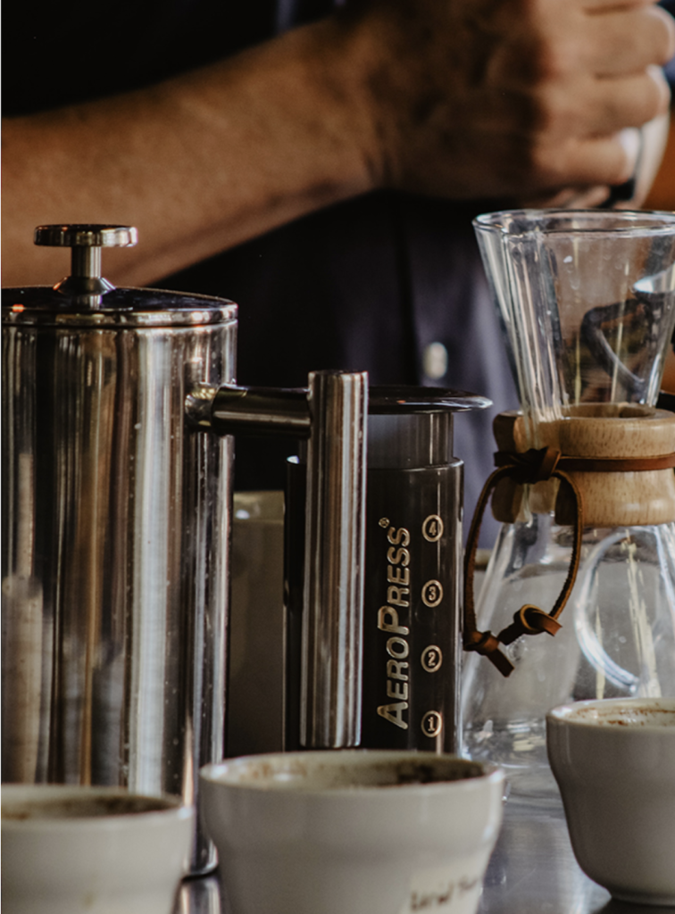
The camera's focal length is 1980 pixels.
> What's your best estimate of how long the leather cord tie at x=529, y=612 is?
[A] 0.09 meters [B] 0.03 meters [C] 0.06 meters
[A] 0.09 meters
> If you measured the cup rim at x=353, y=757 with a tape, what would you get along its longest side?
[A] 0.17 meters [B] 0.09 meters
[B] 0.09 meters
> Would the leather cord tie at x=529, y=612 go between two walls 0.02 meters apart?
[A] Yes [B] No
[B] No
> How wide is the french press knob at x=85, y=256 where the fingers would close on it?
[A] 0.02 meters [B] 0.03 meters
[B] 0.03 meters
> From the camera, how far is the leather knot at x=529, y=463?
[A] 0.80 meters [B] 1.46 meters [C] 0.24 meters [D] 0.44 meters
[A] 0.80 meters
